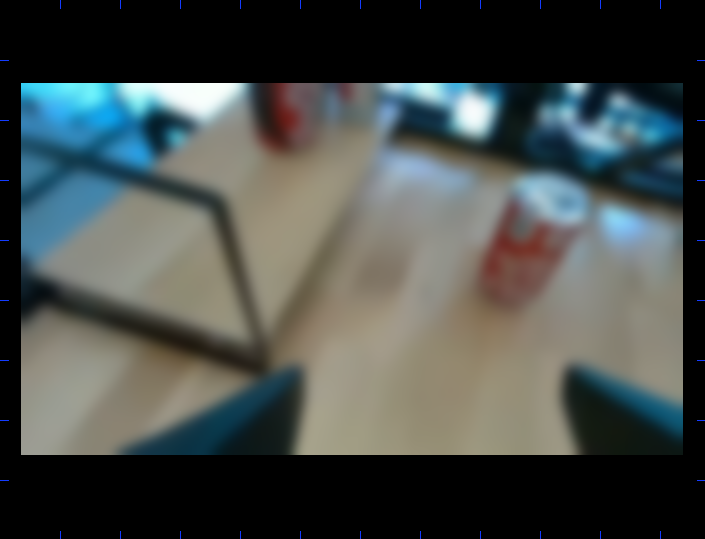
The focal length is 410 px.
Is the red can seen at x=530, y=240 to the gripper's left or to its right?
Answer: Right!
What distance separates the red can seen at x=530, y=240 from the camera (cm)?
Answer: Looks like 33.0cm.
